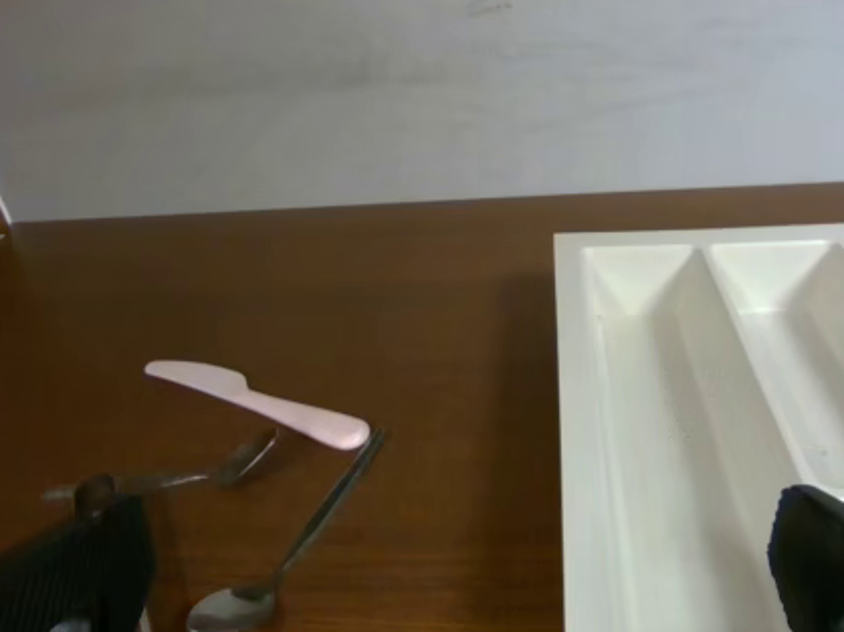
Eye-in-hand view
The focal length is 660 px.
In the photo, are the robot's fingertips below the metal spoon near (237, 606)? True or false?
False.

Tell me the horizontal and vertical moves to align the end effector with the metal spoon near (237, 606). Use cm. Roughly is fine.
9 centimetres left; 16 centimetres down.

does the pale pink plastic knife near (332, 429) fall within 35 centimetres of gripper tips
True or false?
True.

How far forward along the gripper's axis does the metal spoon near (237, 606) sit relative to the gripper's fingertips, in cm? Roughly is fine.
11 centimetres.

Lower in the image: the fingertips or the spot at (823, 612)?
The spot at (823, 612).

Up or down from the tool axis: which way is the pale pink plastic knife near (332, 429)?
Down.

